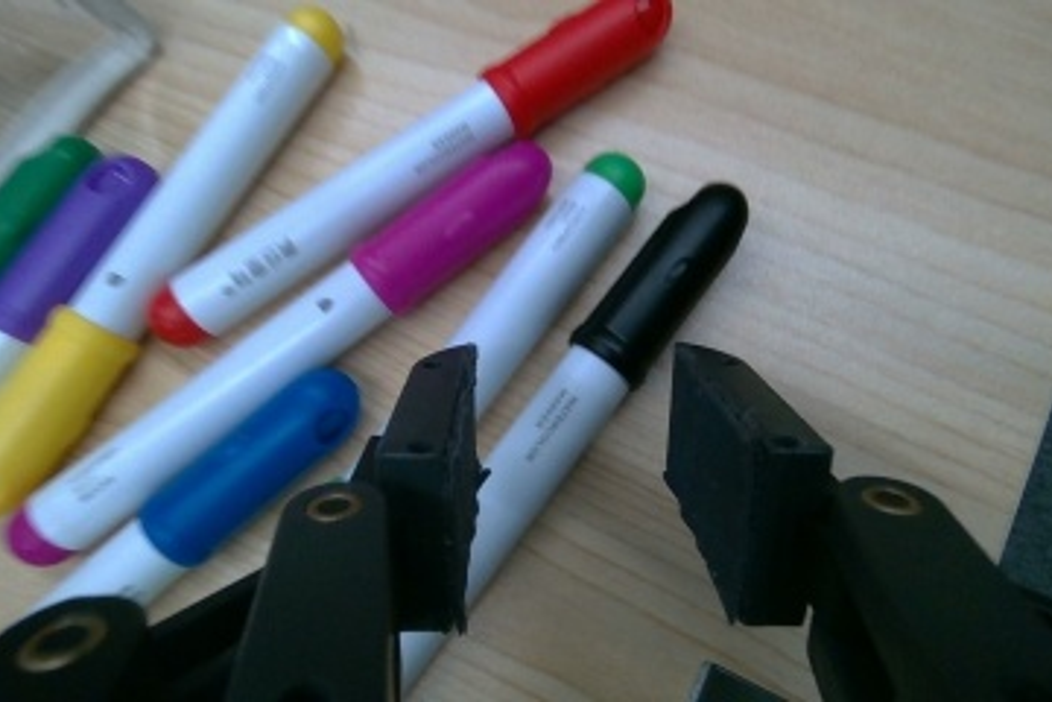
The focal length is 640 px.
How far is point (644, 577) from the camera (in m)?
0.127
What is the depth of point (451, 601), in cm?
7.2
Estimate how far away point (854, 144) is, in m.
0.145
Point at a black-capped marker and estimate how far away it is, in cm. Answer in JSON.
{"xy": [623, 334], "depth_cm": 12.7}
